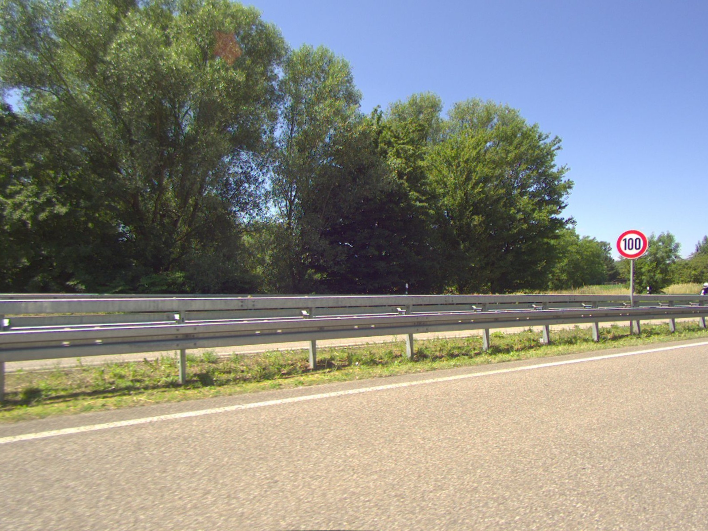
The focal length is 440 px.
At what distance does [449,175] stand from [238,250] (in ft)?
52.1

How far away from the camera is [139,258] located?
2097cm

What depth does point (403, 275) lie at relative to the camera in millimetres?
28919

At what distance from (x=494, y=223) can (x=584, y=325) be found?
21.8 metres

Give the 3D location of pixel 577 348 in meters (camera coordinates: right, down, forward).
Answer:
(4.31, 1.54, 8.69)

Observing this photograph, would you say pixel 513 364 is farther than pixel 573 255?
No

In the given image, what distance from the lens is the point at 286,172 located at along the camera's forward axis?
76.5 ft

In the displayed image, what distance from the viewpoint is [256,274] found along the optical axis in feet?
71.3

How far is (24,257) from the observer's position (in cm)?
1687

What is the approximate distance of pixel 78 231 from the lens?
18.5 meters

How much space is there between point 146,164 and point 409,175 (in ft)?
50.6

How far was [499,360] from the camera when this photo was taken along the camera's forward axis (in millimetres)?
7256

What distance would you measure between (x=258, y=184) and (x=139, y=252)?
25.8 feet

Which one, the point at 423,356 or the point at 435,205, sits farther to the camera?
the point at 435,205

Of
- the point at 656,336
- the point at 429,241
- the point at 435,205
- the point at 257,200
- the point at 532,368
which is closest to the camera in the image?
the point at 532,368

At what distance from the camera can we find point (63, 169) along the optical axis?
2127 centimetres

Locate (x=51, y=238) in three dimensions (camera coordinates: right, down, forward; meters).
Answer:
(-13.09, -1.12, 18.16)

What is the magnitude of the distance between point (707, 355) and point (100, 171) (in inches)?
978

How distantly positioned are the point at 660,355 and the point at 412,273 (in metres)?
20.5

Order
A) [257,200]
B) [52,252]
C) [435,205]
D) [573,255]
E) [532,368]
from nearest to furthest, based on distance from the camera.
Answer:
1. [532,368]
2. [52,252]
3. [257,200]
4. [435,205]
5. [573,255]

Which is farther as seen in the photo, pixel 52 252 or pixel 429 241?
pixel 429 241

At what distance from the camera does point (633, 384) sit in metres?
6.07

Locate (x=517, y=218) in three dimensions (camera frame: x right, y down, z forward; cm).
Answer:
(1200, -328, 3277)
